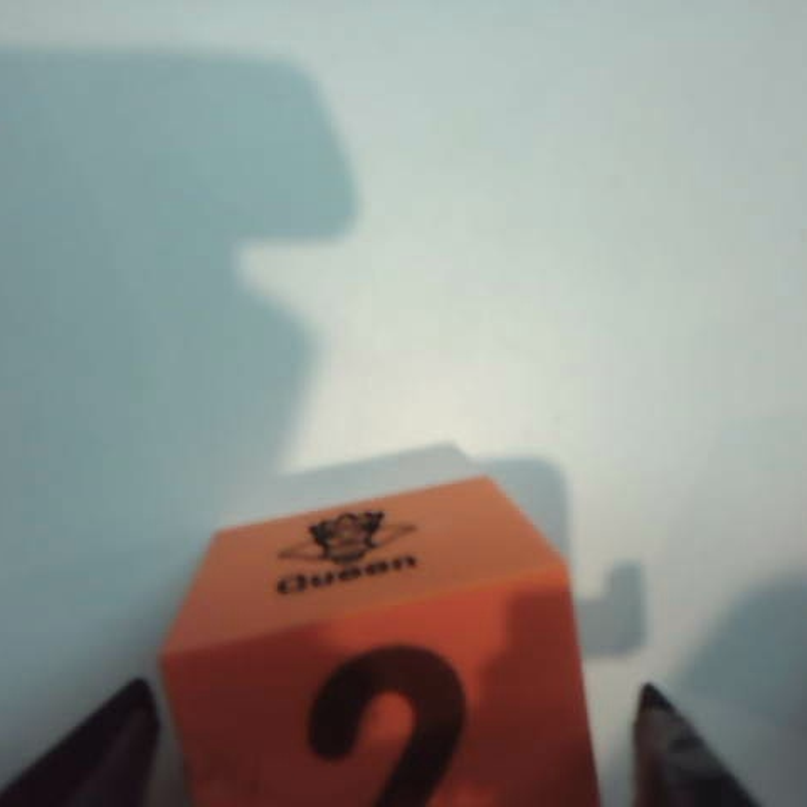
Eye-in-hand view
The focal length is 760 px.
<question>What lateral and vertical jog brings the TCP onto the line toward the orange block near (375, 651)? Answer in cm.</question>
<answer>0.1 to the left, 1.0 up</answer>
